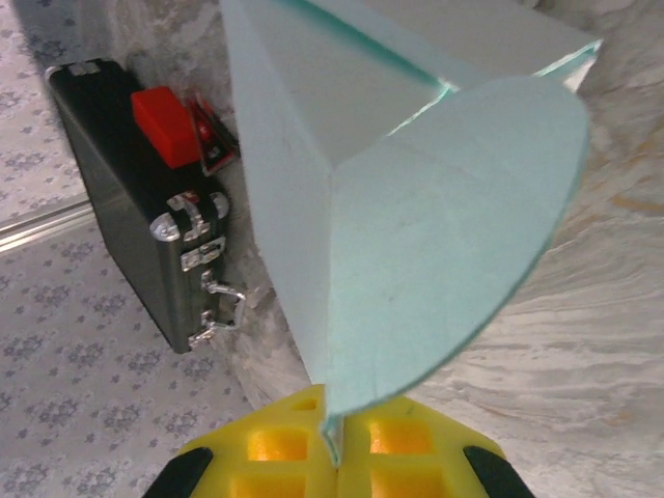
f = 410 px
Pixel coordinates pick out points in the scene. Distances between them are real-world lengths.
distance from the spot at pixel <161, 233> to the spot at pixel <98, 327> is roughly 18 in
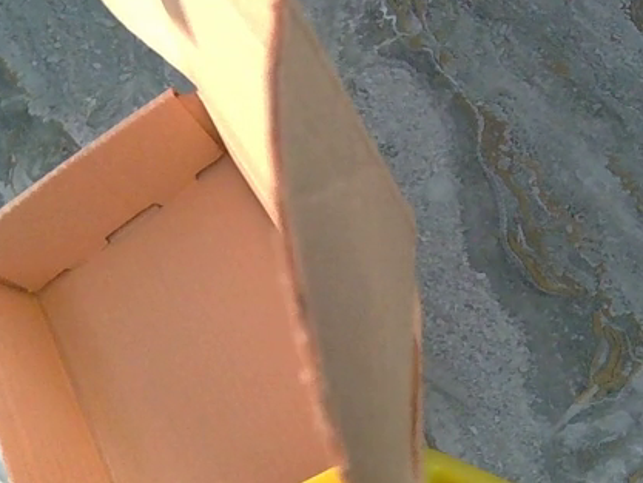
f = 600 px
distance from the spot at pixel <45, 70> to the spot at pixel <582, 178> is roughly 10 in
